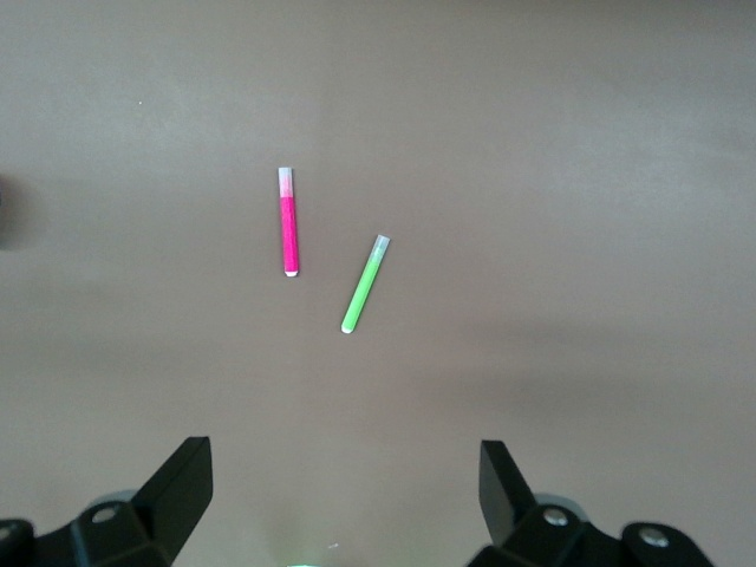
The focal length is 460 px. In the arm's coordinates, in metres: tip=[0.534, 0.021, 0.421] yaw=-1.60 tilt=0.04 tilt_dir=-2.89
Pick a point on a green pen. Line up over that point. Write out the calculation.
Green pen: at (365, 285)
Going straight down, the gripper lands at: (365, 281)
Offset right in the picture ≈ 0.000 m
Offset up in the picture ≈ -0.004 m
Picture right, in the arm's axes = (cos(yaw), sin(yaw)) = (cos(-1.60), sin(-1.60)) = (-0.029, -1.000)
Picture up, in the arm's axes = (-sin(yaw), cos(yaw)) = (1.000, -0.029)
Move = offset right * picture right + offset up * picture up = 0.000 * (-0.029, -1.000) + (-0.004) * (1.000, -0.029) = (-0.004, 0.000) m
Goal = tip + move = (0.534, 0.021) + (-0.004, 0.000) = (0.530, 0.021) m
Distance to move = sqrt((-0.004)^2 + 0.000^2) = 0.004 m
Lined up before moving (within 0.02 m)? 0.004 < 0.02, so yes
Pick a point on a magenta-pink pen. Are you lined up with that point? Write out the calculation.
Magenta-pink pen: at (288, 222)
Going straight down, the gripper lands at: (365, 281)
Offset right in the picture ≈ -0.093 m
Offset up in the picture ≈ 0.075 m
Picture right, in the arm's axes = (cos(yaw), sin(yaw)) = (cos(-1.60), sin(-1.60)) = (-0.029, -1.000)
Picture up, in the arm's axes = (-sin(yaw), cos(yaw)) = (1.000, -0.029)
Move = offset right * picture right + offset up * picture up = -0.093 * (-0.029, -1.000) + 0.075 * (1.000, -0.029) = (0.078, 0.091) m
Goal = tip + move = (0.534, 0.021) + (0.078, 0.091) = (0.612, 0.112) m
Distance to move = sqrt(0.078^2 + 0.091^2) = 0.120 m
Lined up (within 0.02 m)? 0.120 >= 0.02, so no
